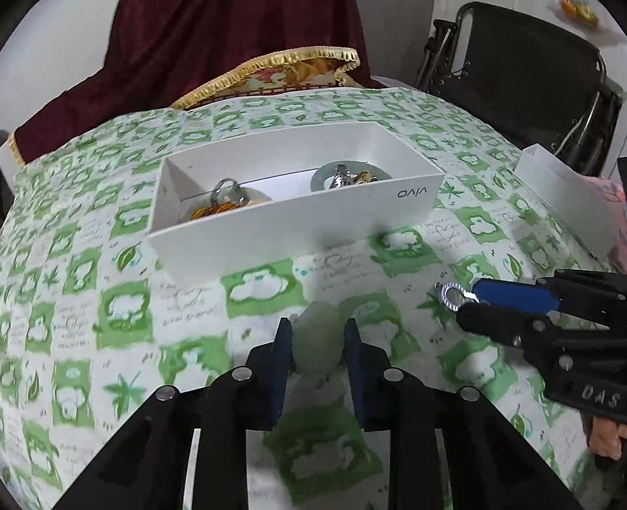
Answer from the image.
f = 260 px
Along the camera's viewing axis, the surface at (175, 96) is 33.8 cm out.
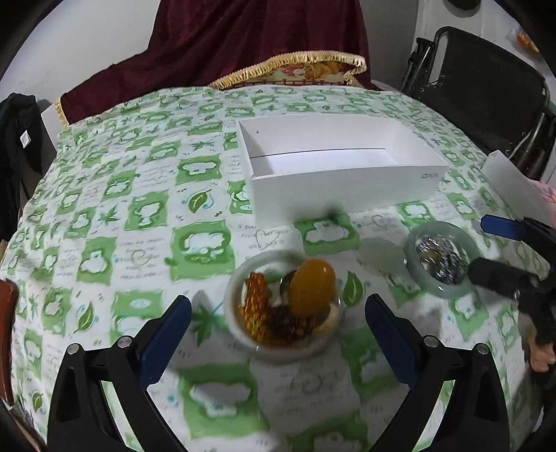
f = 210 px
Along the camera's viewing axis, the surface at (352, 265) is 13.8 cm out.
